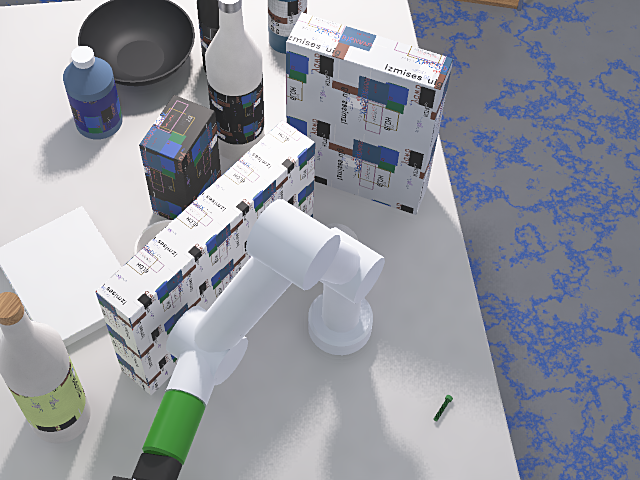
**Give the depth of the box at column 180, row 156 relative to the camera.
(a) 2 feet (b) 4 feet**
(b) 4 feet

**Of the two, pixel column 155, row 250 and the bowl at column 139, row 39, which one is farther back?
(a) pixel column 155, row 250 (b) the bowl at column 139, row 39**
(b) the bowl at column 139, row 39

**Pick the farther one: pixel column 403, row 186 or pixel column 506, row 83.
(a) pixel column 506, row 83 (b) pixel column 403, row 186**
(a) pixel column 506, row 83

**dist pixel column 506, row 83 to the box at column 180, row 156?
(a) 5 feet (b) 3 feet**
(a) 5 feet

